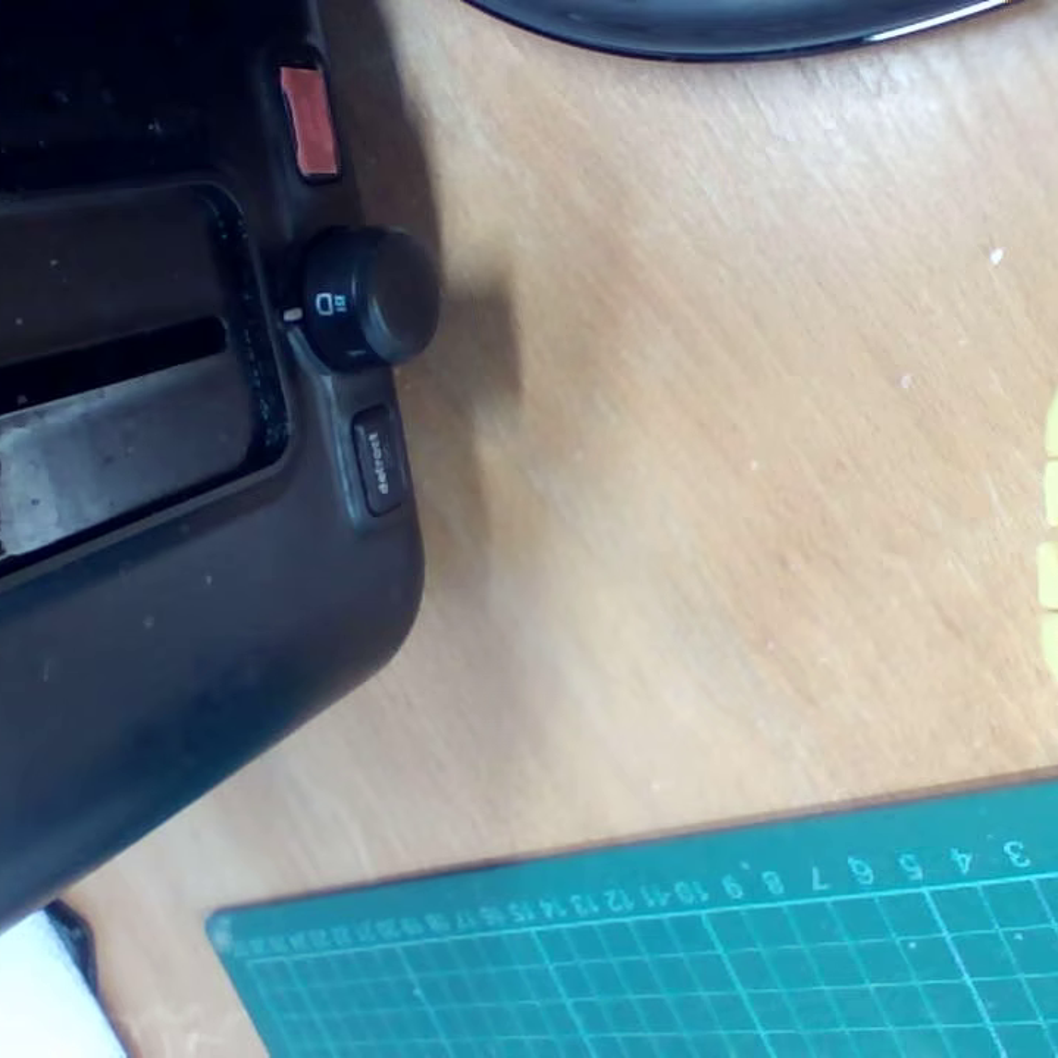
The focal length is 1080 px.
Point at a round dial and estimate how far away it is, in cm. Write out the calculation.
Pixel: (365, 297)
Endpoints: (368, 228), (368, 366)
Apparent size = 366 − 228 = 138 px
True size ≈ 3.5 cm
Distance = focal length × true size / apparent size = 1080 × 3.5 / 138 = 27.4 cm
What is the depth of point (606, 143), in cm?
29.9
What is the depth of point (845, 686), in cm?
30.7
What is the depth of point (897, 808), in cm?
30.8
